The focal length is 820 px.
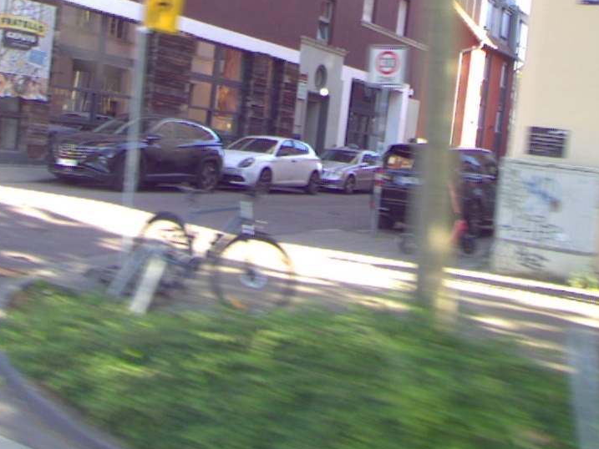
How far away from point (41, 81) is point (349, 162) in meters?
12.6

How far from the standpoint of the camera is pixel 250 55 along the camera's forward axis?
26736mm

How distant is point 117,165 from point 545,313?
995cm

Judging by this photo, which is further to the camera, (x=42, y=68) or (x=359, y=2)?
(x=359, y=2)

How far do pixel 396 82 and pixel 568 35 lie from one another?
11.4ft

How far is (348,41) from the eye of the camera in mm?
32428

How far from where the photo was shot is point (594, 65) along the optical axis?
33.7ft

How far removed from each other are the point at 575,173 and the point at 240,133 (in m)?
18.1

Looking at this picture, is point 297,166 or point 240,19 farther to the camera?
point 240,19

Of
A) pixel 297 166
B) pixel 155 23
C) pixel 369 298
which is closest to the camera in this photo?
pixel 155 23

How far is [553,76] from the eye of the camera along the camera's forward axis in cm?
1051

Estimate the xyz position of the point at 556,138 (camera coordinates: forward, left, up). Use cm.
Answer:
(1051, -325, 107)

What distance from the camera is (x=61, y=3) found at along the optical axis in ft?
62.9

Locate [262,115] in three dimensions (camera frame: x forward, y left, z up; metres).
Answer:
(27.62, 1.24, 3.55)

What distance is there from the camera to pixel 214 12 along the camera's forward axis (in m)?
24.5

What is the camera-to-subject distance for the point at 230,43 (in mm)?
25458

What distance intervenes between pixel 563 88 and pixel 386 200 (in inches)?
211

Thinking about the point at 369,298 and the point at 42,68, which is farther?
the point at 42,68

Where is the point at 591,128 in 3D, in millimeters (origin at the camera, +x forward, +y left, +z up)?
(10328, -3636, 1169)

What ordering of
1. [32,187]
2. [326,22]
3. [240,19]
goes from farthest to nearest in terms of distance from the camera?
[326,22] → [240,19] → [32,187]

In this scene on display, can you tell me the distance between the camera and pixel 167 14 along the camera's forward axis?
286 inches

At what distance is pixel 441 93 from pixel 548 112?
645cm

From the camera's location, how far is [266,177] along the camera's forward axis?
20788mm
